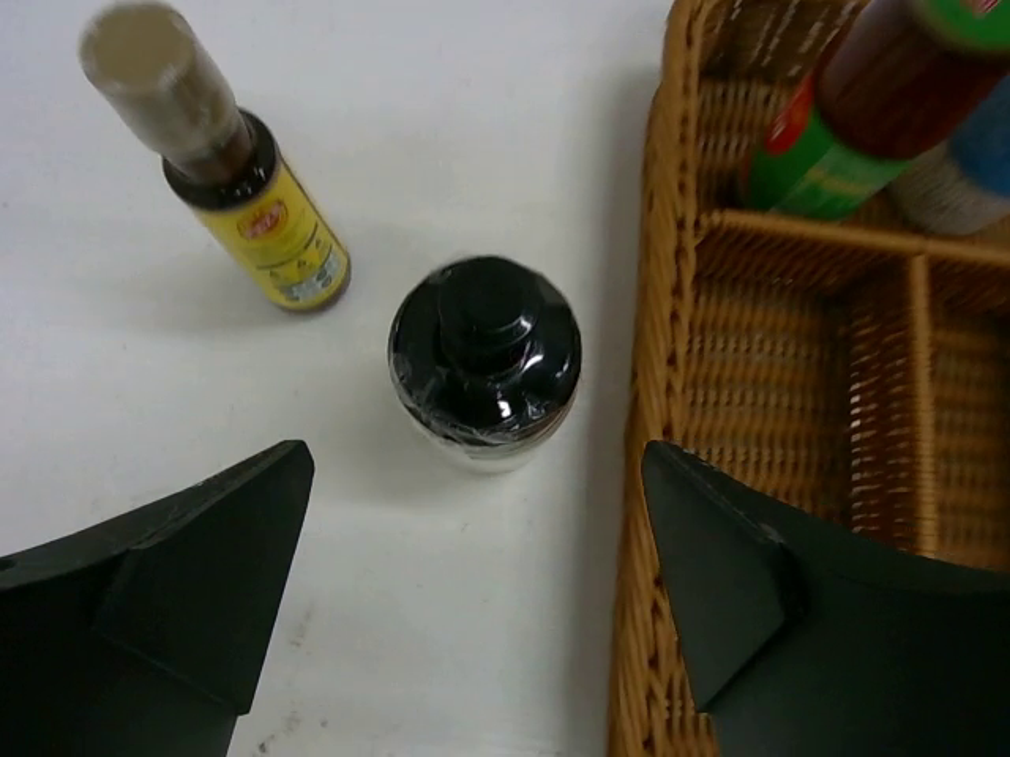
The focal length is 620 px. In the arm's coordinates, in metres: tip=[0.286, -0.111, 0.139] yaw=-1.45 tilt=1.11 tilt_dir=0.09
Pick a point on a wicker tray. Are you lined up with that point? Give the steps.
Wicker tray: at (826, 358)
Going straight down, the gripper lands at: (470, 489)
Error right in the image ≈ 0.164 m
Error up in the image ≈ 0.059 m
Image right, in the arm's axes = (cos(yaw), sin(yaw)) = (cos(-1.45), sin(-1.45)) = (0.121, -0.993)
Image up, in the arm's axes = (-sin(yaw), cos(yaw)) = (0.993, 0.121)
Move = error right × image right + error up × image up = 0.164 × (0.121, -0.993) + 0.059 × (0.993, 0.121) = (0.078, -0.156) m
Goal = tip + move = (0.286, -0.111) + (0.078, -0.156) = (0.364, -0.267) m
Distance to move = √(0.078² + (-0.156)²) = 0.174 m
Lined up (within 0.02 m)? 0.174 ≥ 0.02, so no
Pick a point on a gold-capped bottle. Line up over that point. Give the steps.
Gold-capped bottle: at (145, 59)
Going straight down, the gripper lands at: (470, 489)
Error right in the image ≈ -0.080 m
Error up in the image ≈ 0.094 m
Image right, in the arm's axes = (cos(yaw), sin(yaw)) = (cos(-1.45), sin(-1.45)) = (0.121, -0.993)
Image up, in the arm's axes = (-sin(yaw), cos(yaw)) = (0.993, 0.121)
Move = error right × image right + error up × image up = -0.080 × (0.121, -0.993) + 0.094 × (0.993, 0.121) = (0.084, 0.091) m
Goal = tip + move = (0.286, -0.111) + (0.084, 0.091) = (0.370, -0.020) m
Distance to move = √(0.084² + 0.091²) = 0.124 m
Lined up before the move (within 0.02 m)? 0.124 ≥ 0.02, so no
